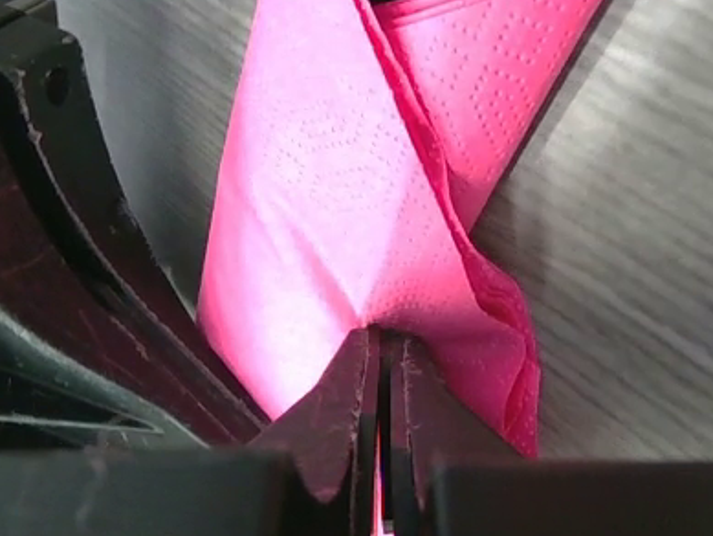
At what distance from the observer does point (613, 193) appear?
10.7 centimetres

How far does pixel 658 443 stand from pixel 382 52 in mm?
79

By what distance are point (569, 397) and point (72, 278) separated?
10.6 centimetres

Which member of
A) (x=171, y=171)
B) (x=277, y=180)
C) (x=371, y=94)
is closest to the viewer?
(x=371, y=94)

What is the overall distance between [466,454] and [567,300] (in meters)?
0.05

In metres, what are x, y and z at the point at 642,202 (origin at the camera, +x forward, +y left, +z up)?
(0.105, -0.043, 0.010)

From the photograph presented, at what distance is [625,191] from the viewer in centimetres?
10.6

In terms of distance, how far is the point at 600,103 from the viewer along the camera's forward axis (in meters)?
0.10

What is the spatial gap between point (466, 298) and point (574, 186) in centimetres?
2.7

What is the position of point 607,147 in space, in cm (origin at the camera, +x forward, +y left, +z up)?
(10.5, -3.8, 1.8)

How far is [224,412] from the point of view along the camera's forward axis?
0.18 m

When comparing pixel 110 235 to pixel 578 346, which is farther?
pixel 110 235

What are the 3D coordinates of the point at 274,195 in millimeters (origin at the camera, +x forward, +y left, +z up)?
(142, 16, 14)

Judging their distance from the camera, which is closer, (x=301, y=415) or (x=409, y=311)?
(x=301, y=415)

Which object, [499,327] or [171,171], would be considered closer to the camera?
[499,327]

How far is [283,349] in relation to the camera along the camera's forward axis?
6.40 inches

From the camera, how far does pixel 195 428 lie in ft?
0.56

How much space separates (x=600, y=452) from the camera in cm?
12.7

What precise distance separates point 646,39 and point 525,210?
0.112 ft

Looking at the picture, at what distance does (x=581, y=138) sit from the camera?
0.11 m

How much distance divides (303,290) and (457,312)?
3.6cm

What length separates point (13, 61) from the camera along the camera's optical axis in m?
0.14

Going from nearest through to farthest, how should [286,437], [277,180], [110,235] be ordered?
[286,437] < [277,180] < [110,235]
